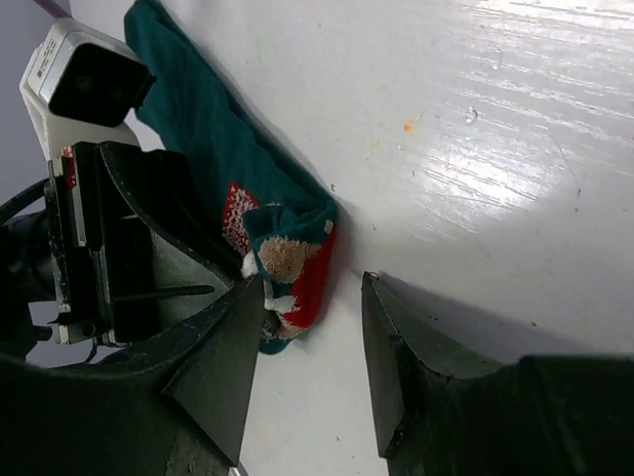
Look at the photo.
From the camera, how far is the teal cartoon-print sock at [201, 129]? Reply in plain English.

From the lens, the teal cartoon-print sock at [201, 129] is about 0.213 m away.

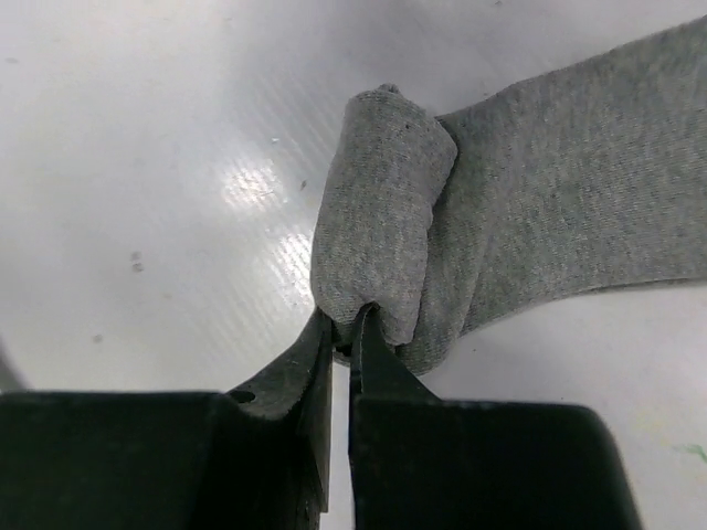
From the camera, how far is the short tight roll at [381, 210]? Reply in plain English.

From the lens, the short tight roll at [381, 210] is about 0.129 m away.

